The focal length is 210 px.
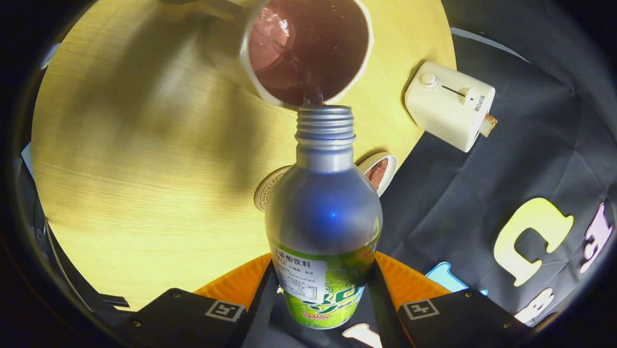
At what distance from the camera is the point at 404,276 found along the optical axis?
0.102 meters

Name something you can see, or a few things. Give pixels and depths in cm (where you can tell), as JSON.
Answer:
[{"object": "white mug", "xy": [306, 44]}, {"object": "white toaster-like box", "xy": [451, 103], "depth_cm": 28.8}, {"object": "silver bottle", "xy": [323, 208], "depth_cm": 8.9}, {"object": "round pale wooden table", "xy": [151, 150], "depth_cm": 19.4}, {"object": "orange plate", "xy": [228, 288], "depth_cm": 9.6}, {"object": "round coaster", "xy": [268, 188]}]

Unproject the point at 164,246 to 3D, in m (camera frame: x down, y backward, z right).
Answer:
(0.147, -0.291, -0.261)

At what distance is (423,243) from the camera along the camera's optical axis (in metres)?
0.571

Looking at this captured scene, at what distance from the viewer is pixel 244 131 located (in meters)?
0.253

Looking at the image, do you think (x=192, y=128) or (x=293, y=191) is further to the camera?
(x=192, y=128)

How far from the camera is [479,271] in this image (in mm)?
436

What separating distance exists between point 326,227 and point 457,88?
378 mm

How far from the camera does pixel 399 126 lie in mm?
435

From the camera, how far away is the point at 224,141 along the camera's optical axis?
24.5 centimetres

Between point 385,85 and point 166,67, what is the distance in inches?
13.65

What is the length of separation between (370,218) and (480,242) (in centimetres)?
66.1

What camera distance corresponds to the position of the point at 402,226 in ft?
2.036

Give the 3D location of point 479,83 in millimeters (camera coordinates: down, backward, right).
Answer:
(-192, -256, 314)

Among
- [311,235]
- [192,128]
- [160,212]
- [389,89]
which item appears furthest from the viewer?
[389,89]

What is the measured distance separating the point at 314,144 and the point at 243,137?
0.632 feet

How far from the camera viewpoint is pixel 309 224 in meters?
0.090

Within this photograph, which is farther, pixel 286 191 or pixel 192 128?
pixel 192 128
